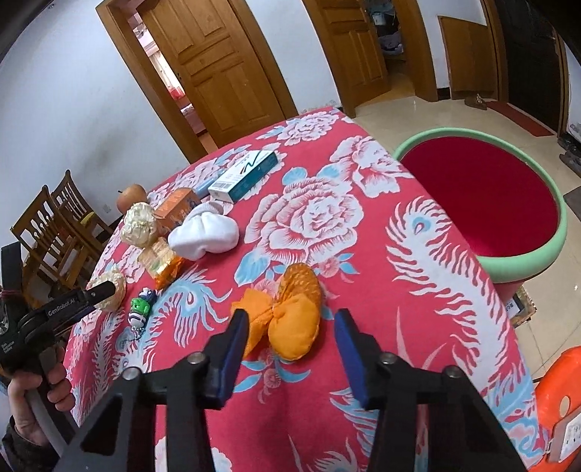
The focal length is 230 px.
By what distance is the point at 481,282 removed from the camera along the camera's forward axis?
0.109 m

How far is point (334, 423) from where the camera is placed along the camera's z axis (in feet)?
0.299

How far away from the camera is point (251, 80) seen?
1591 millimetres

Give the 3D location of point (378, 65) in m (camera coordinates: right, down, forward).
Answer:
(0.892, -1.791, 1.786)

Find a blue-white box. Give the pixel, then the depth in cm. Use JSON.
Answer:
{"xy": [244, 175], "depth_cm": 27.3}

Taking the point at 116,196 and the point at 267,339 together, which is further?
the point at 116,196

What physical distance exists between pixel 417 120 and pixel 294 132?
1566 millimetres

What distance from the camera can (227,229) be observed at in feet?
0.655

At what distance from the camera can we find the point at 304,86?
58.67 inches

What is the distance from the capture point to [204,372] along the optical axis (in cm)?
6.7

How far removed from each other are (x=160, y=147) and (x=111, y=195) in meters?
0.771

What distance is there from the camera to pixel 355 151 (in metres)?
0.259

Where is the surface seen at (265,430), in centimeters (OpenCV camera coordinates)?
(-1.5, 11.1, 9.8)

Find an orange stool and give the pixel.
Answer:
(564,401)

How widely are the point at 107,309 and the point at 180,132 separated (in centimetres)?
179.4

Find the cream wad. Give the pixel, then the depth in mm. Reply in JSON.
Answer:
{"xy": [118, 295], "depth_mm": 223}

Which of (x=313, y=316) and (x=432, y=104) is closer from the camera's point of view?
(x=313, y=316)

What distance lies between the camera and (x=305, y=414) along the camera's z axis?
3.91 inches

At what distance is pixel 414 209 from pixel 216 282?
0.586 ft

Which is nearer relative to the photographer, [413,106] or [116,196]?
[413,106]
